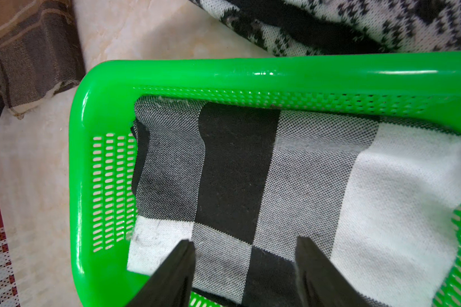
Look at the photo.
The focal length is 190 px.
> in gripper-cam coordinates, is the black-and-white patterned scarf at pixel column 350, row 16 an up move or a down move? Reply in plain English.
Shift up.
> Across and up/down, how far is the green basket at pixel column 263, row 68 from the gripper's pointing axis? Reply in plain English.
It's 0.5 inches right and 3.0 inches up.
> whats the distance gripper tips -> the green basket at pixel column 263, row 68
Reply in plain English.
About 4.1 inches.
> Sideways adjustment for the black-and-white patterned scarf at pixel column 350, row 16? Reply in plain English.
3.5 inches right or so.
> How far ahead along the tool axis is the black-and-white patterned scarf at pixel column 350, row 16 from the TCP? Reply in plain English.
About 4.8 inches, forward only.
